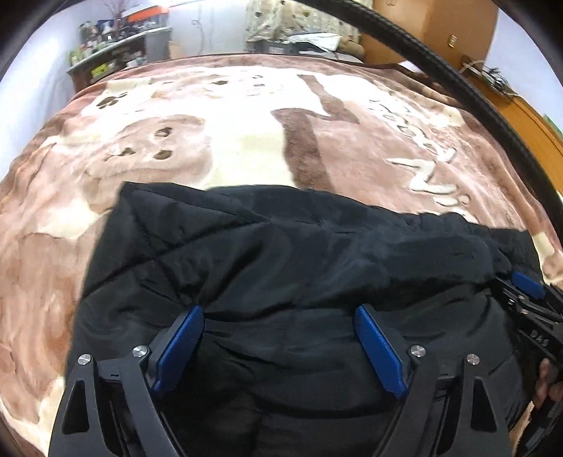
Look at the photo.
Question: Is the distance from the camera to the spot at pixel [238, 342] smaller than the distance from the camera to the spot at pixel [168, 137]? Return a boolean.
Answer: true

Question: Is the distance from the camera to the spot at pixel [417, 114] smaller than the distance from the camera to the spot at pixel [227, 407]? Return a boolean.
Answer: false

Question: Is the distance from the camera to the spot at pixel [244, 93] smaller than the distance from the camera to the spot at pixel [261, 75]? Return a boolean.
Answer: true

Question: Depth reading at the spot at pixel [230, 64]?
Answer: 63.8 cm

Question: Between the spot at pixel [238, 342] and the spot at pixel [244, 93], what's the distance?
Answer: 52.9 cm

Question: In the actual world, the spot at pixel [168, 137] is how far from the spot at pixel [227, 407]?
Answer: 38.3 cm

